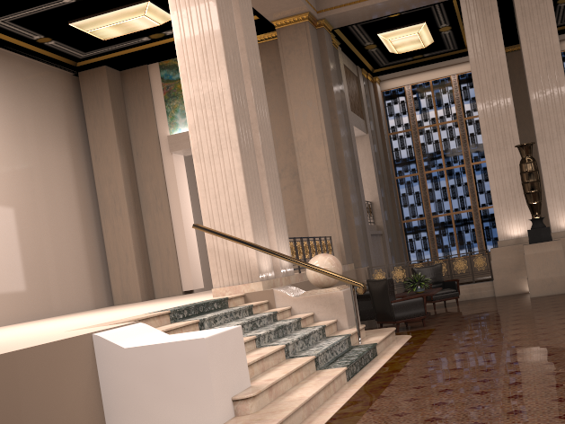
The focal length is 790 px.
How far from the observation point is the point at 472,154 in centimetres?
2350

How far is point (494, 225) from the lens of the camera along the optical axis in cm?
2325

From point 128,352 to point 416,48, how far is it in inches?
649

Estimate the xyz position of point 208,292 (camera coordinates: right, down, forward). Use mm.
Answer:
(-1516, 1655, 16173)

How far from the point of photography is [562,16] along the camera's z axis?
2095cm

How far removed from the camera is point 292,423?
5.94 metres

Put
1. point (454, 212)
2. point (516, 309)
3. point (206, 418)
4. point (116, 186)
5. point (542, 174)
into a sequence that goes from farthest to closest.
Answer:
point (454, 212) → point (116, 186) → point (542, 174) → point (516, 309) → point (206, 418)

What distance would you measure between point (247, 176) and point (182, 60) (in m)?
1.86

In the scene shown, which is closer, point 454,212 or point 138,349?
point 138,349

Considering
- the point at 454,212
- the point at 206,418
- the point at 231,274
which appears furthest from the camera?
the point at 454,212

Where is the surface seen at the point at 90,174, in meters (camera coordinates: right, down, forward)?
(-4.43, -0.85, 18.20)

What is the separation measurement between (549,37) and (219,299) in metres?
9.70

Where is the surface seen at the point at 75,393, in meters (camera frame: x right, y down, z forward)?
(-1.51, 1.32, 5.67)

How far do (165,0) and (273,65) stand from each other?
10.8 ft

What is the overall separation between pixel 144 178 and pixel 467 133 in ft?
33.4

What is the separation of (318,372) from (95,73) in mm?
12137

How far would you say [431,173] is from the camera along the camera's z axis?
2380 centimetres

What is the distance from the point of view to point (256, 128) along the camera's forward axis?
11.9 m

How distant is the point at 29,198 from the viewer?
51.5ft

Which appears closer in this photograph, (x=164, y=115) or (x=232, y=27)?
(x=232, y=27)

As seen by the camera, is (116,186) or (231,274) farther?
(116,186)

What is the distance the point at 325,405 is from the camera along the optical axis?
673cm

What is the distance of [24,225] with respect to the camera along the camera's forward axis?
15.4 m
